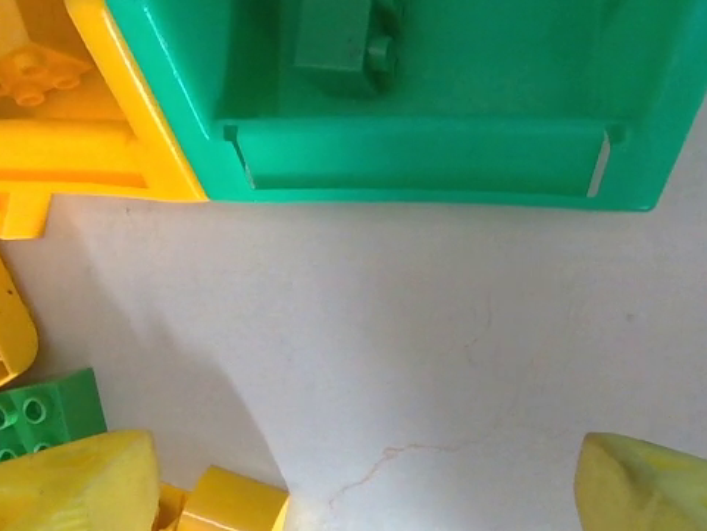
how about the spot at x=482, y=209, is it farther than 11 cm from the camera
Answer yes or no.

yes

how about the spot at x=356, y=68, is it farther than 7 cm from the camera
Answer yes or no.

yes

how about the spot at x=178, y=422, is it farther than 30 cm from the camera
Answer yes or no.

no

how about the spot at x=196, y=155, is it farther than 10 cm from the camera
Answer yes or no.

yes

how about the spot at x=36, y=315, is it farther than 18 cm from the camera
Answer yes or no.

yes

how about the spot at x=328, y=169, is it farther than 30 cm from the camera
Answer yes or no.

no

